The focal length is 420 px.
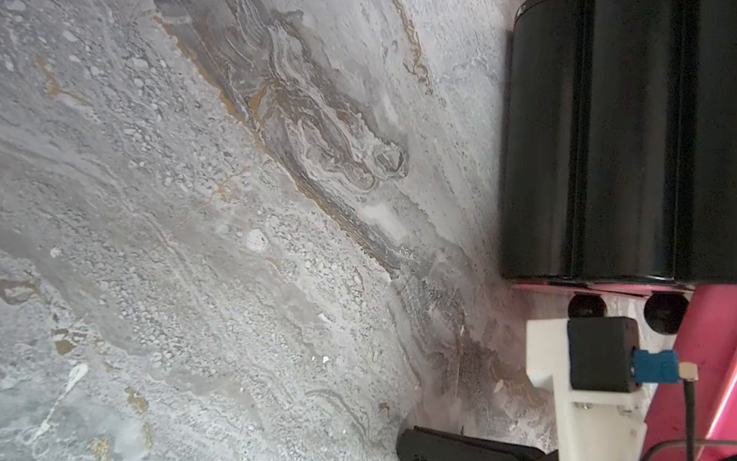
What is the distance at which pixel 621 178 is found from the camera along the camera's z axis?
0.781ft

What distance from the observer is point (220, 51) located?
20.7 centimetres

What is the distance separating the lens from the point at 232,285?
0.201 meters

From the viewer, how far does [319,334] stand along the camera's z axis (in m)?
0.224

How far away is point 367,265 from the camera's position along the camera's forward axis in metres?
0.245

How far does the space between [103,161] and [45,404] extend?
88mm

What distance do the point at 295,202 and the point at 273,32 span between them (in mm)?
79

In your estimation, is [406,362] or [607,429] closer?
[607,429]

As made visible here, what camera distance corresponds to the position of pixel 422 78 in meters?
0.280

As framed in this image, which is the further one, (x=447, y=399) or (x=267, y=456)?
(x=447, y=399)

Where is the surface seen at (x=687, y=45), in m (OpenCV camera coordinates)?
(0.177, -0.095, 0.228)

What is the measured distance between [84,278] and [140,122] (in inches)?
2.48

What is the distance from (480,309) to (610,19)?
193 mm

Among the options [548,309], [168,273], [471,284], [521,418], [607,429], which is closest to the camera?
[607,429]

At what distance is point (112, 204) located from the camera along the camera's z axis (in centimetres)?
17.7

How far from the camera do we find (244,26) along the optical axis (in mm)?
214

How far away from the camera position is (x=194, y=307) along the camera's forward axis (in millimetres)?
191

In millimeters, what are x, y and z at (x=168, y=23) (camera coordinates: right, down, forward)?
(-84, -81, 196)

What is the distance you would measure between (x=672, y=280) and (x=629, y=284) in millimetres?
23

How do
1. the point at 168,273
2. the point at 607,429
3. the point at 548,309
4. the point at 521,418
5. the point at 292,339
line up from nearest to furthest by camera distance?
1. the point at 607,429
2. the point at 168,273
3. the point at 292,339
4. the point at 521,418
5. the point at 548,309

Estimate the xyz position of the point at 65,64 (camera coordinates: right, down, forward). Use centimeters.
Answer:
(-11.3, -5.7, 17.3)

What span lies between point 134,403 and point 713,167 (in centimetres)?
28.8

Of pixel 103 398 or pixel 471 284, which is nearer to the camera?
pixel 103 398
